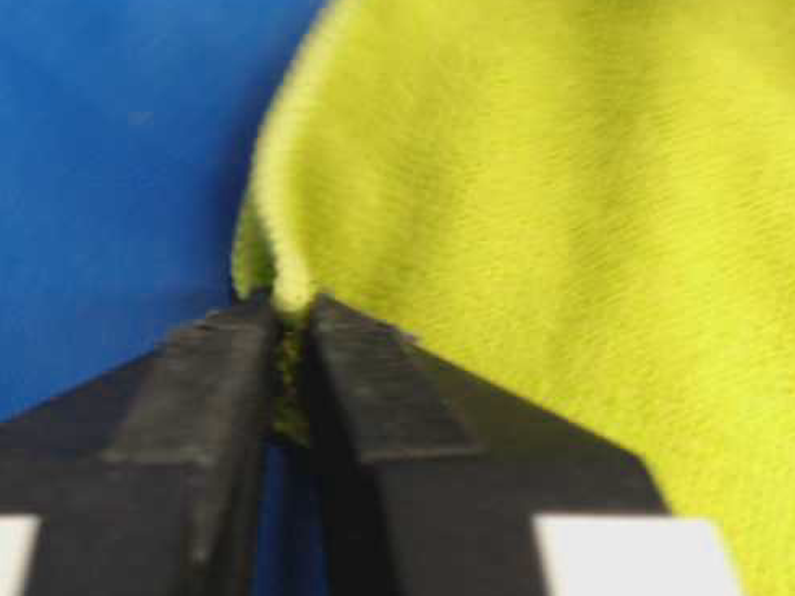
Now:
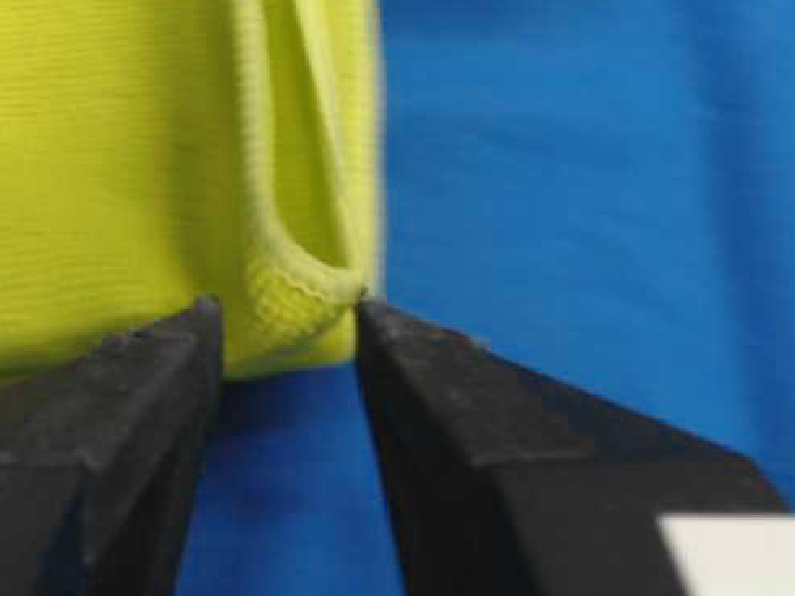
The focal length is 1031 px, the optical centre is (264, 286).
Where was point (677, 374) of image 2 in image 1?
out of view
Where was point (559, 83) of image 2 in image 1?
out of view
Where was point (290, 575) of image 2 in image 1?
out of view
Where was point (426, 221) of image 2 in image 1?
out of view
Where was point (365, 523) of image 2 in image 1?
out of view
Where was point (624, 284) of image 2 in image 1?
out of view
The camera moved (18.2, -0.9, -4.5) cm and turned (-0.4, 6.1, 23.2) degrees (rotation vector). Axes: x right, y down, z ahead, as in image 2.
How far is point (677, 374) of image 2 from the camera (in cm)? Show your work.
Same point in image 1: out of view, so can't triangulate
Depth ≈ 18.6 cm
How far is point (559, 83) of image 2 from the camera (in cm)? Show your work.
Same point in image 1: out of view, so can't triangulate
Depth ≈ 20.5 cm
